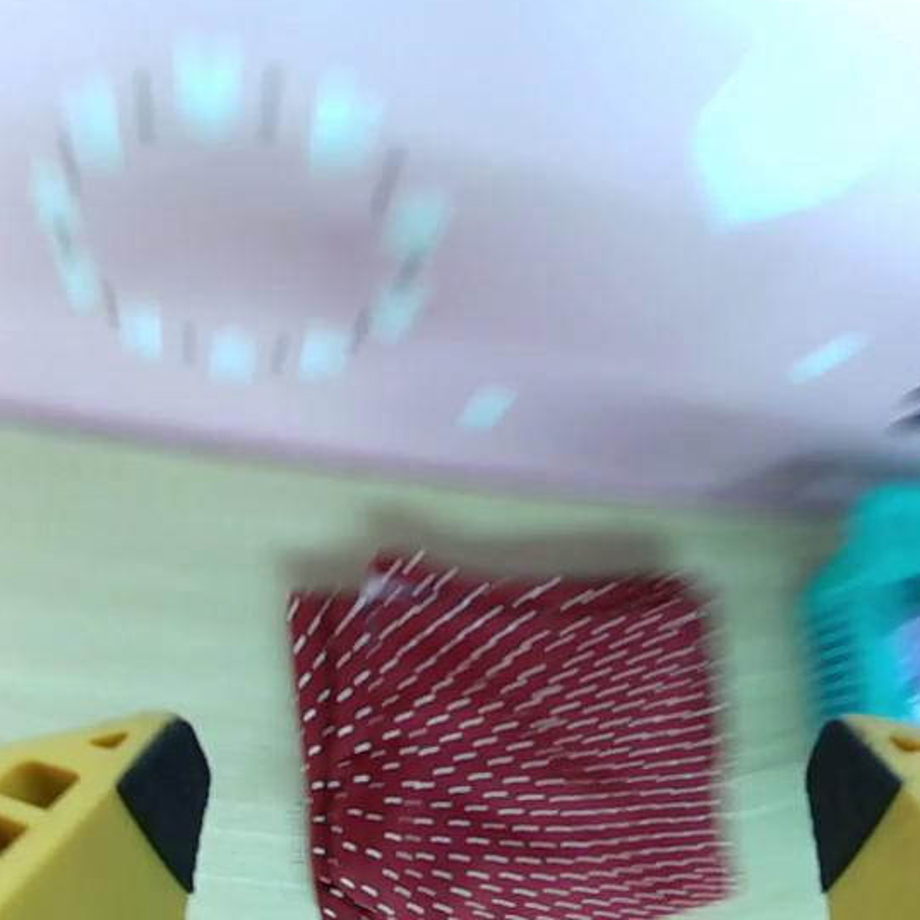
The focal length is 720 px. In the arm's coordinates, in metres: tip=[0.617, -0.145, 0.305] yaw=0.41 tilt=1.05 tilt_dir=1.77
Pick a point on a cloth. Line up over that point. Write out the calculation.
Cloth: pixel (509, 737)
Where the gripper would land: (320, 780)
Error right in the image ≈ 0.088 m
Error up in the image ≈ 0.026 m
Image right, in the arm's axes = (cos(yaw), sin(yaw)) = (cos(0.41), sin(0.41)) = (0.917, 0.399)
Image up, in the arm's axes = (-sin(yaw), cos(yaw)) = (-0.399, 0.917)
Move = error right × image right + error up × image up = 0.088 × (0.917, 0.399) + 0.026 × (-0.399, 0.917) = (0.070, 0.059) m
New position = tip + move = (0.617, -0.145) + (0.070, 0.059) = (0.687, -0.086) m
Length of the move = √(0.070² + 0.059²) = 0.092 m
Lined up already (within 0.02 m)? 0.092 ≥ 0.02, so no
